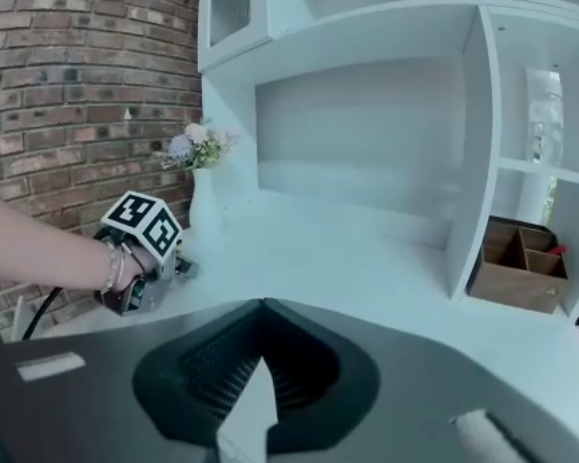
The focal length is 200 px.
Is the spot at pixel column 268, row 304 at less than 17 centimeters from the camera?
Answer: yes
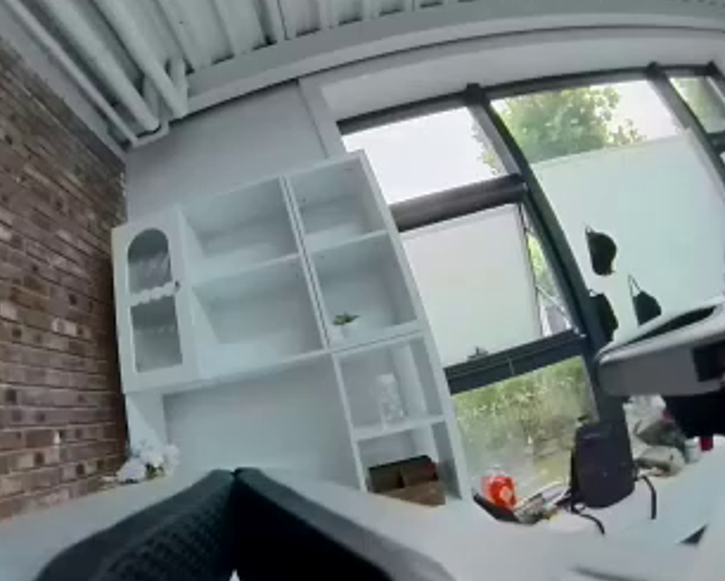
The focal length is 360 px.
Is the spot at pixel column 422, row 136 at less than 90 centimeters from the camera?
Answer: no
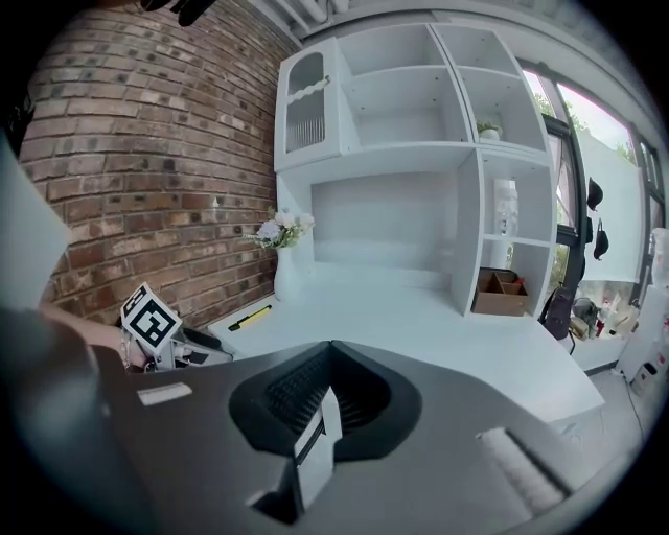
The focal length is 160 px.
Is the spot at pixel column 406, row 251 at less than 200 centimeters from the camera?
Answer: yes
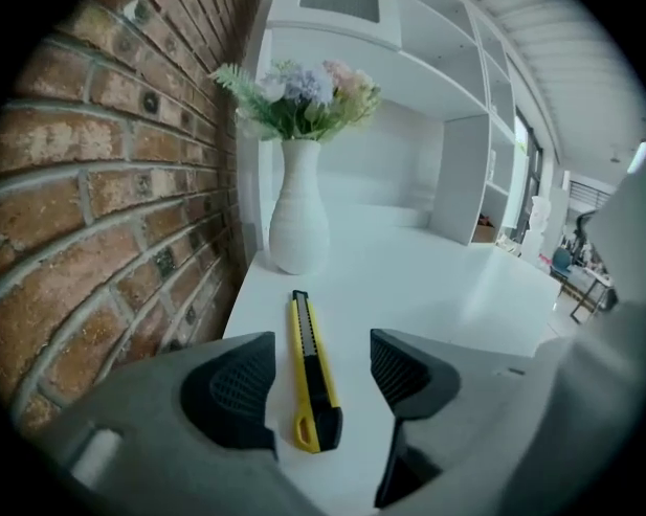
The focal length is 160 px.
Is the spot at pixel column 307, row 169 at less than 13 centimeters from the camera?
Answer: no
